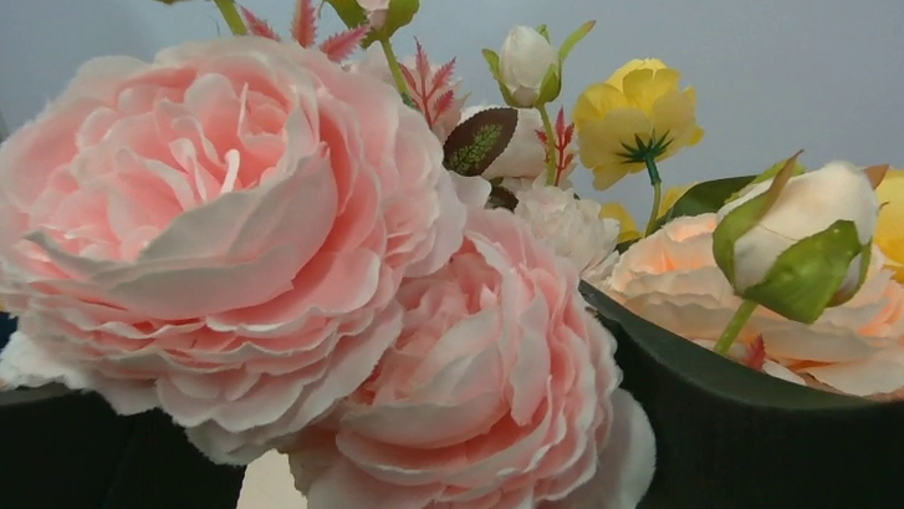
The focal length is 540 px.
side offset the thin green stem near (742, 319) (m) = 0.073 to the right
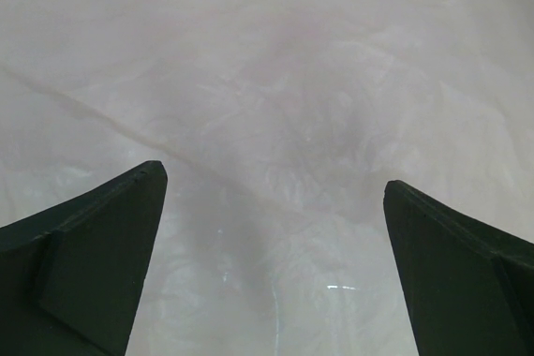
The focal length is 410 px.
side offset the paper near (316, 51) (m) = 0.033 to the right
